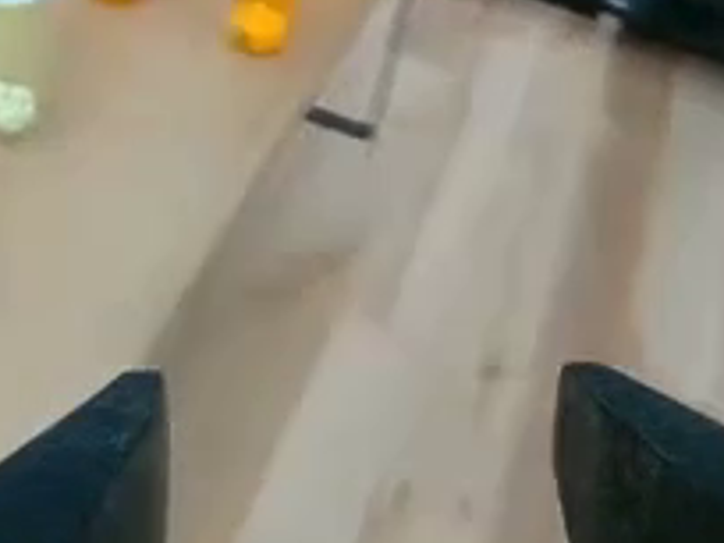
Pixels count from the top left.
For this image, determine the depth of the point at (79, 129).
Answer: 37.4 cm.
How far does the point at (12, 331) lie from the point of view of this shot?
Answer: 31.2 cm.
Would you say the point at (161, 338) is behind the point at (250, 37), depth-wise, from the camera's view? (Y/N)
Answer: N.
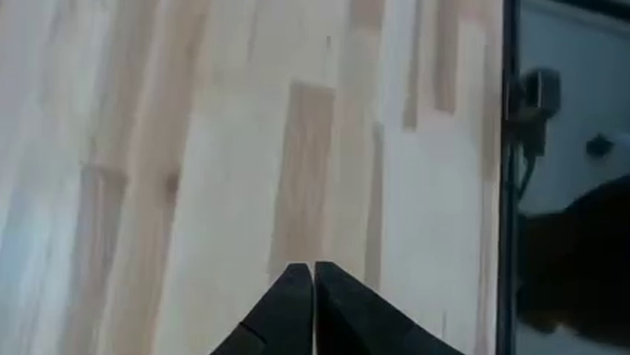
For this image, determine the depth of the point at (346, 214).
Answer: 46.1 cm.
How far does the point at (47, 39) lie from the point of view of this shot?
Answer: 40.7 cm.
Would you say the point at (81, 71) is behind the point at (466, 301), depth-wise, from the camera's view? (Y/N)
Answer: N.
